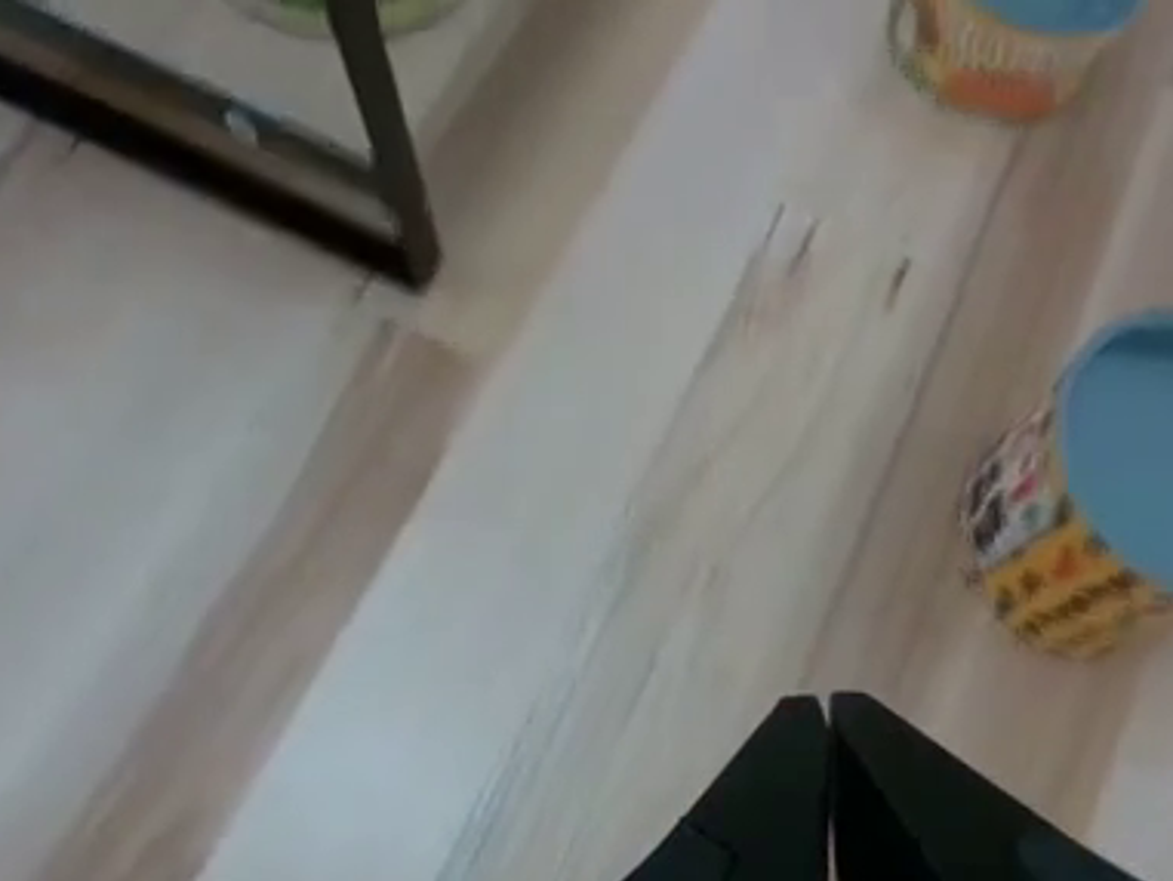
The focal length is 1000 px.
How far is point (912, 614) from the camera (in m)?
0.24
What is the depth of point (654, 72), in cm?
27.5
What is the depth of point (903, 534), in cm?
24.8
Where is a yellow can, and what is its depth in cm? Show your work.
Pixel: (1002, 56)
Edge pixels: (897, 60), (1094, 60)
Apparent size = 1094 − 897 = 197 px
Real size ≈ 5.4 cm
Distance = focal length × real size ÷ apparent size = 1000 × 5.4 ÷ 197 = 27.4 cm
